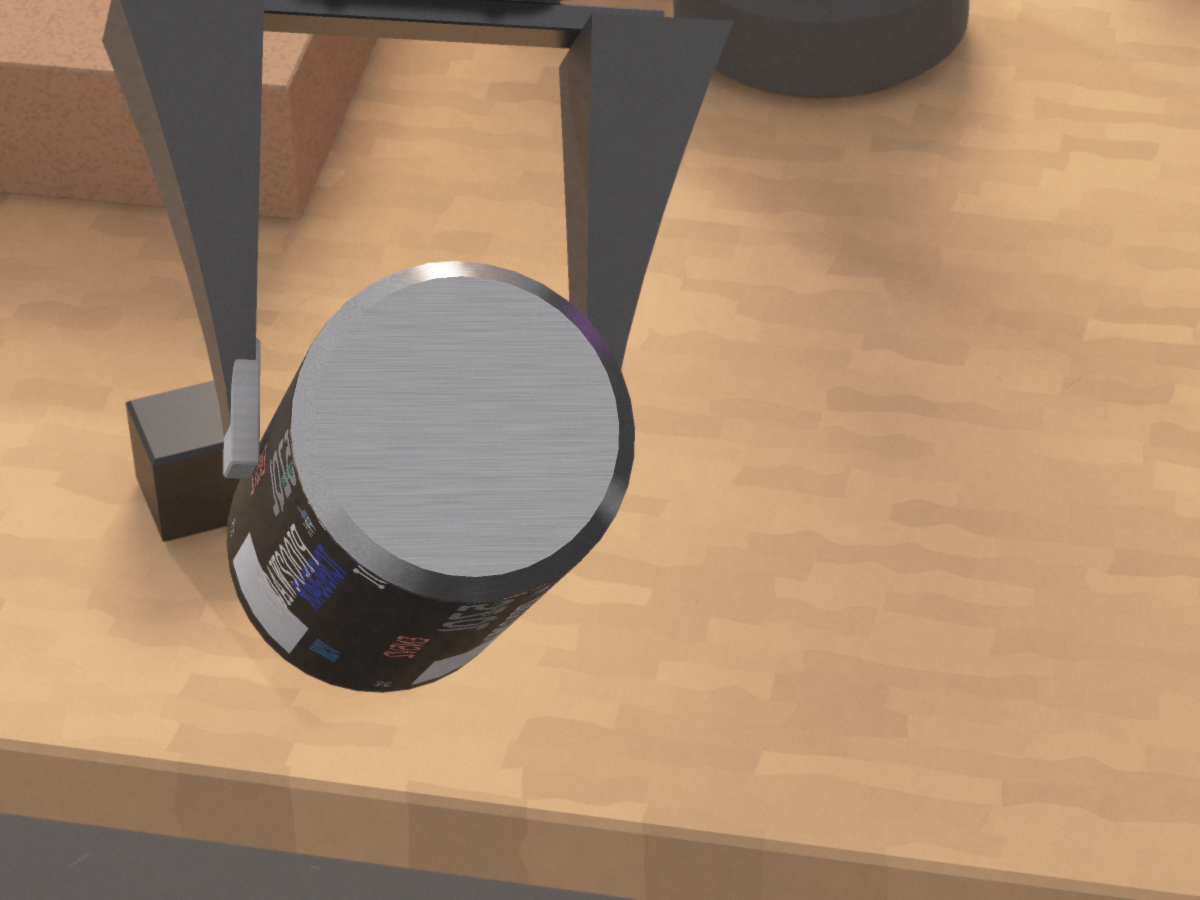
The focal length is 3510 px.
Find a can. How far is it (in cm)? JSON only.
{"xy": [429, 475], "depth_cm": 65.5}
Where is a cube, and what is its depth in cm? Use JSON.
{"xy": [181, 459], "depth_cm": 94.2}
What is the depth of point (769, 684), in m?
0.91
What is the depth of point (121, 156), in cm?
106.6
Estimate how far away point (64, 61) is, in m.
1.05
